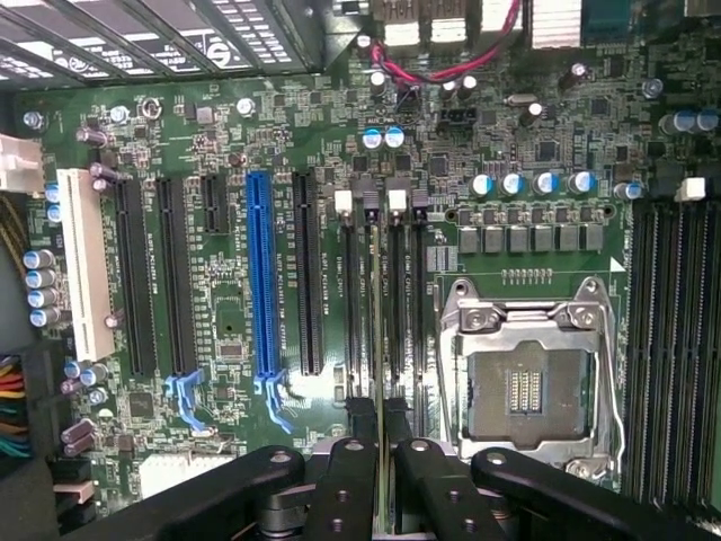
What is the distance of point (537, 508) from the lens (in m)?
0.089

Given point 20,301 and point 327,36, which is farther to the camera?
point 20,301

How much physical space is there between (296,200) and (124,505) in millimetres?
180

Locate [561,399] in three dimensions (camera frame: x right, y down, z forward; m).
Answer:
(0.091, 0.056, 0.198)

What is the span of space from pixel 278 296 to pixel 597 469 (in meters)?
0.165

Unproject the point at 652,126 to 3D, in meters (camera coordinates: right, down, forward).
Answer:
(0.123, -0.063, 0.184)

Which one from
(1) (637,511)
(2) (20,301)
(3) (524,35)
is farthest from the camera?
(2) (20,301)

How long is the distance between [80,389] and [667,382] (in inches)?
10.79

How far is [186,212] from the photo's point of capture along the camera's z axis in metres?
0.203

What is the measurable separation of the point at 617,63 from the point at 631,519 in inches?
7.01

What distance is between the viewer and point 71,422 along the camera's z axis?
21.9cm

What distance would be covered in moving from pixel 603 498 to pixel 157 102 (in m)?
0.215

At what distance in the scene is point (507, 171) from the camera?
19.0 cm

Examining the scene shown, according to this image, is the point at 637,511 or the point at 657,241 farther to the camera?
the point at 657,241

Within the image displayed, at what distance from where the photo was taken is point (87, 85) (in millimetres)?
199

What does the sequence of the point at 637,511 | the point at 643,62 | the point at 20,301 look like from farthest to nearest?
the point at 20,301
the point at 643,62
the point at 637,511

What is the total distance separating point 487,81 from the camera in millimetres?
187

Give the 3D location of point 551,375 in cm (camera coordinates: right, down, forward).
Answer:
(8.6, 4.5, 19.7)

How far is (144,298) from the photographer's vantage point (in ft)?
0.680

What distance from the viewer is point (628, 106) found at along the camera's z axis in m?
0.184

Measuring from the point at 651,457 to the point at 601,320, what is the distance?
6.7 centimetres

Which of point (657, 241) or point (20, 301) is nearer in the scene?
point (657, 241)

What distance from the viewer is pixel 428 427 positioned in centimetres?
20.5
